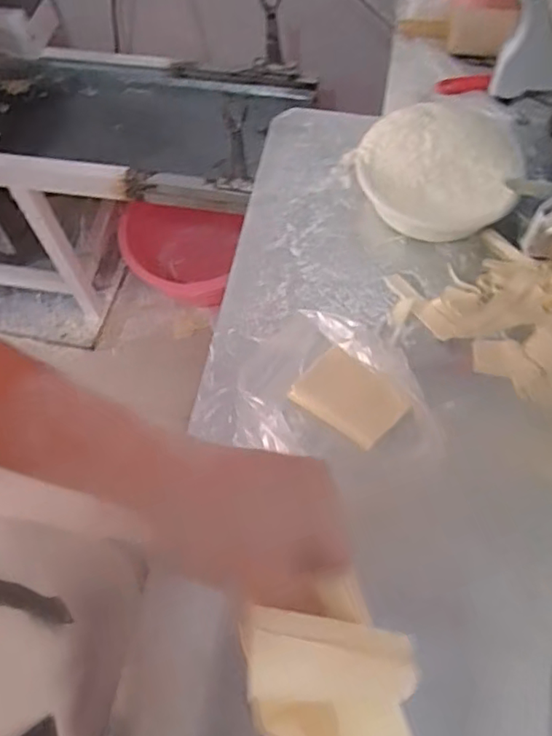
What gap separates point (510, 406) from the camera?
2.017ft

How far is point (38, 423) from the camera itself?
0.292 metres

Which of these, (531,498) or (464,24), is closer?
(531,498)

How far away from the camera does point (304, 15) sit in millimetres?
1362

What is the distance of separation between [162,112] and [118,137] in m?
0.121

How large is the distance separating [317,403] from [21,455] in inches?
13.54

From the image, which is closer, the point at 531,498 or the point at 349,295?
the point at 531,498

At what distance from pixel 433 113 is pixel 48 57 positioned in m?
0.976

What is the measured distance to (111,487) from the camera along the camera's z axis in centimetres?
31.3

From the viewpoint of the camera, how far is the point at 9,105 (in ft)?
4.249

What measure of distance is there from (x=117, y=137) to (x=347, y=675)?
1.206 meters

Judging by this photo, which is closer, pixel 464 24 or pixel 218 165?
pixel 464 24

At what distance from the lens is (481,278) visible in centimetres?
68.3

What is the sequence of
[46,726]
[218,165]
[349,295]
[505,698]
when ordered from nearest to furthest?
1. [46,726]
2. [505,698]
3. [349,295]
4. [218,165]

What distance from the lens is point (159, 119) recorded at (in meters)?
1.263

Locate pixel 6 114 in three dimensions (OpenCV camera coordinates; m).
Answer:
(-0.597, -0.563, 1.276)

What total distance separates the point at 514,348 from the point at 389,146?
28.2 cm

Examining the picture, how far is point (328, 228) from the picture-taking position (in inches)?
28.81

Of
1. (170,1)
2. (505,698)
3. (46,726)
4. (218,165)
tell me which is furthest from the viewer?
(170,1)

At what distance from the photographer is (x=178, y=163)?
4.096 ft

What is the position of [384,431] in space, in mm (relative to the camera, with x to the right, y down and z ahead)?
(110, 64, 584)

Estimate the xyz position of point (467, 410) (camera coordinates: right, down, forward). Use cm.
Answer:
(20.5, 4.5, 61.4)

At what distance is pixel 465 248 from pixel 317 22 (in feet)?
3.198
